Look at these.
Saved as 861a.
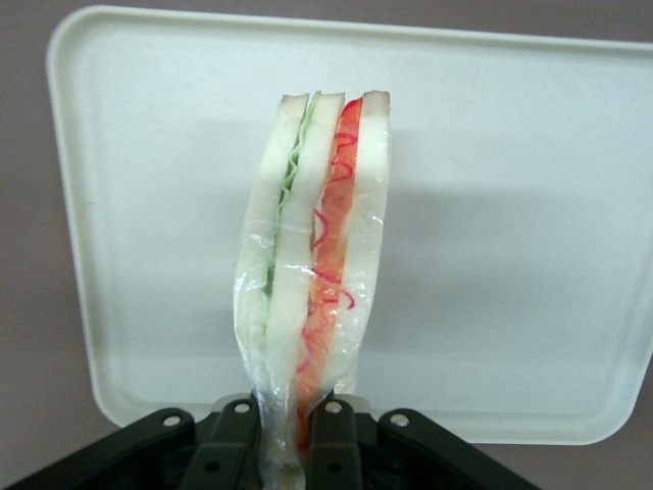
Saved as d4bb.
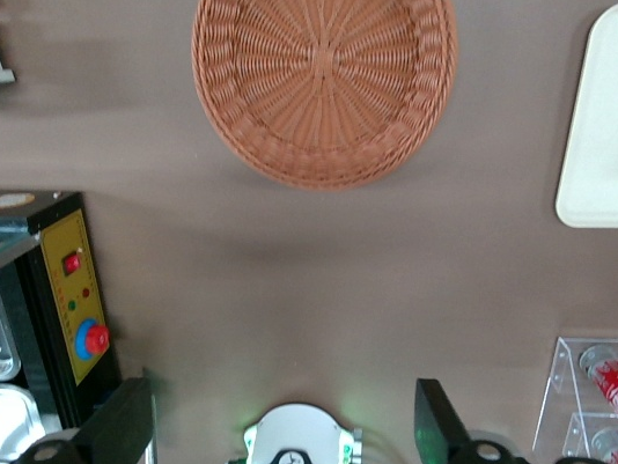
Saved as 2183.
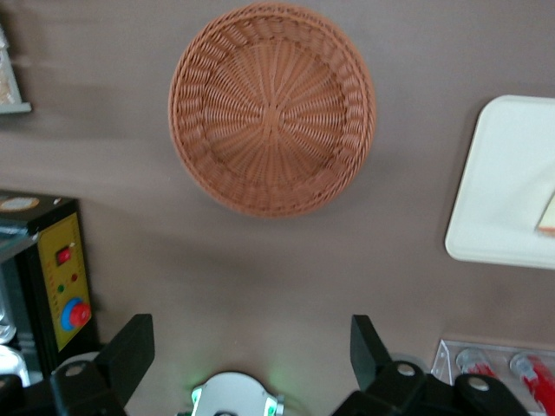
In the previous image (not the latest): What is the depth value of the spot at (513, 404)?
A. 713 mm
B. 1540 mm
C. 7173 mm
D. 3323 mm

A

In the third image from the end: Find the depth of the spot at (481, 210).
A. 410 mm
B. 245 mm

B

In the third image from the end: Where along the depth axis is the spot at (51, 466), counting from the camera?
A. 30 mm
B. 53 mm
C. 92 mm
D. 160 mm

C

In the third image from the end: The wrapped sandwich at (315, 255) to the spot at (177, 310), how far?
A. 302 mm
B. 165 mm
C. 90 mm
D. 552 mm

B

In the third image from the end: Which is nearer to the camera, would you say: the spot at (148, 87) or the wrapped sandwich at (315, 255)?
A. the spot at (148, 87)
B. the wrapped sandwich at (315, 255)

B

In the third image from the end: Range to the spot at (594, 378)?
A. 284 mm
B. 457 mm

A

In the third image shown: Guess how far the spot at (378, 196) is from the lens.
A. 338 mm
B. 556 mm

B

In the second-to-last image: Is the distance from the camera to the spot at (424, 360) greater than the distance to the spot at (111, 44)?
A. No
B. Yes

B

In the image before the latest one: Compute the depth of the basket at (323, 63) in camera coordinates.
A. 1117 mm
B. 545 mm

B

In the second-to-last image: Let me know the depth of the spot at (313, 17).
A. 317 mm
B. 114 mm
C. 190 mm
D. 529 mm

D

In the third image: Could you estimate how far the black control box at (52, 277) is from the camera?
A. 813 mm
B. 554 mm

B

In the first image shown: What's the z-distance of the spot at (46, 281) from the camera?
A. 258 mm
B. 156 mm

A

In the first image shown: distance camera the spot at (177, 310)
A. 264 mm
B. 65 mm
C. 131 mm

A

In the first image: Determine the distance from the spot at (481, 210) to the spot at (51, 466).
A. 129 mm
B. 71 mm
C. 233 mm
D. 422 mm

C

